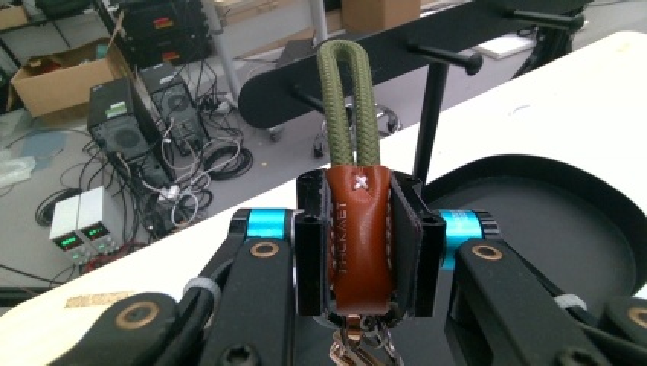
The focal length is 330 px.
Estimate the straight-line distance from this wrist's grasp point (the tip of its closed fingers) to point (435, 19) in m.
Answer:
0.114

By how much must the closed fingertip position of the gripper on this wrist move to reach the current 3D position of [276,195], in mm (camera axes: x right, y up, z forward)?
(-65, -8, 278)

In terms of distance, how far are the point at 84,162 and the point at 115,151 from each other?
568 mm

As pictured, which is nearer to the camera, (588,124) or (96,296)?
(96,296)

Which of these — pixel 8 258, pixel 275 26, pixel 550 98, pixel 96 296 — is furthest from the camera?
pixel 275 26

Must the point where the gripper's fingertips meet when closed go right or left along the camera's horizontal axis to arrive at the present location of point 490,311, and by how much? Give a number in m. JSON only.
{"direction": "right", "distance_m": 0.018}

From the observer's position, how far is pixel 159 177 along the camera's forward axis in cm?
137.6

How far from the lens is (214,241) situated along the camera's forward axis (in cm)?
35.3

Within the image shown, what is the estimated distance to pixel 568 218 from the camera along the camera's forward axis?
29.2cm

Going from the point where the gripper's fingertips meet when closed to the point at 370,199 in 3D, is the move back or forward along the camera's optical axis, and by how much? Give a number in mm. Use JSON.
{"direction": "back", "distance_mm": 26}

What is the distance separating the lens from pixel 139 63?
2341 mm

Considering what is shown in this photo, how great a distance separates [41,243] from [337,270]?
164.9 cm

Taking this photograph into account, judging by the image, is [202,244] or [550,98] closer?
[202,244]

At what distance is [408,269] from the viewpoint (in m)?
0.077

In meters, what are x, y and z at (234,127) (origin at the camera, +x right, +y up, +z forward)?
(-0.472, 0.295, 1.747)

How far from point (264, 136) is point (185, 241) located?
134.2 centimetres

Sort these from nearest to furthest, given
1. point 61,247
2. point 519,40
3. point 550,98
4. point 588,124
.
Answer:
point 588,124 → point 550,98 → point 61,247 → point 519,40

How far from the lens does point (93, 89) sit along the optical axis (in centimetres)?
141.8

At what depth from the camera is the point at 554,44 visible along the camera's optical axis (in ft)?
4.025

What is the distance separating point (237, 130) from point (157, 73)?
1.432 feet

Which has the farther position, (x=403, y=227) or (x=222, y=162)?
(x=222, y=162)

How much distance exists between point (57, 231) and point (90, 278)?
98.2cm

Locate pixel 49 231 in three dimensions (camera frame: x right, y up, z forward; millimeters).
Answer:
(-1113, -195, 1333)

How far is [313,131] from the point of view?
163.8 cm

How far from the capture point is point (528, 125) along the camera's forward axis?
0.405 metres

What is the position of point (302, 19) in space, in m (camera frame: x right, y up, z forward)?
(-0.114, 0.901, 1.810)

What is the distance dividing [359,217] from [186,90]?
1526 millimetres
